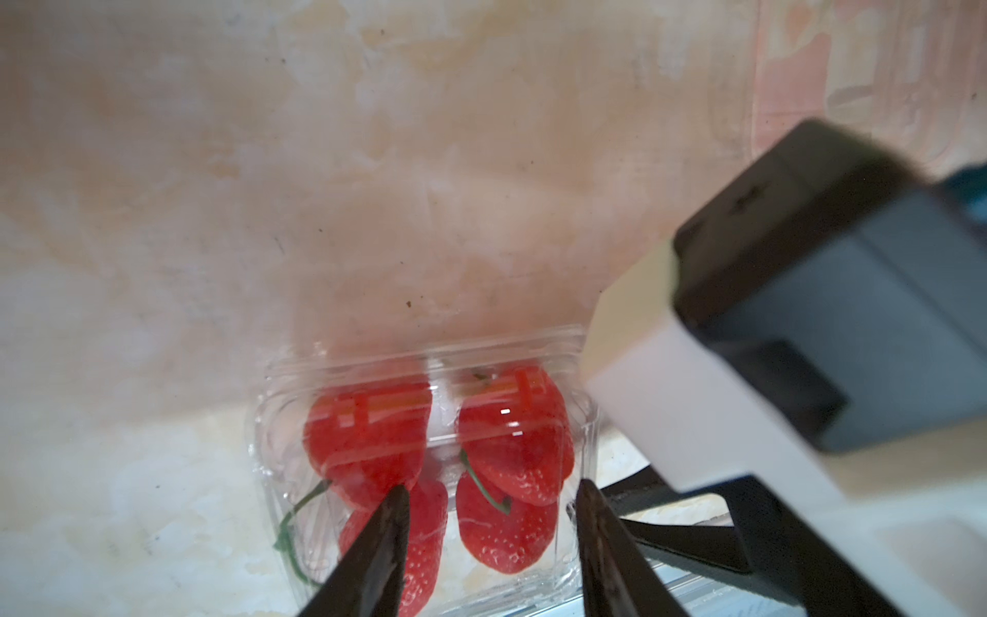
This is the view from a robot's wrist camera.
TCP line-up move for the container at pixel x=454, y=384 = left 1.3 cm; up 0.1 cm
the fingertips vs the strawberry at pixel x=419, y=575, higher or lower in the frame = higher
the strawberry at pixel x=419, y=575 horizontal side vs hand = left
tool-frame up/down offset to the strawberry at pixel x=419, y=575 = down 3.2 cm
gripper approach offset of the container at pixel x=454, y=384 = 4.4 cm
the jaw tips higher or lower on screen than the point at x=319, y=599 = higher
